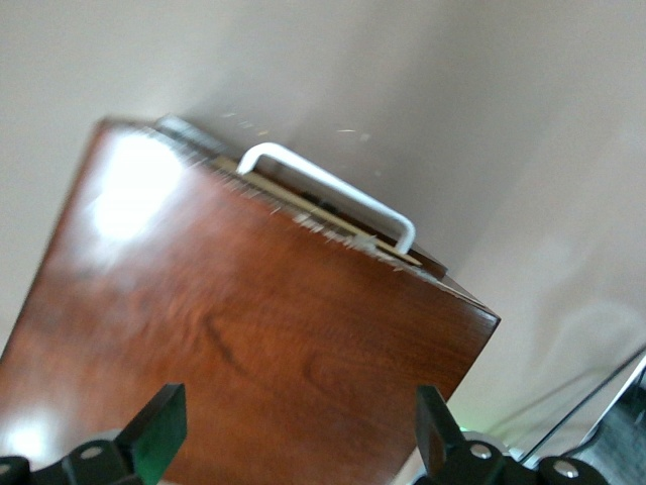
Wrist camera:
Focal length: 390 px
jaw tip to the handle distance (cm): 21.4
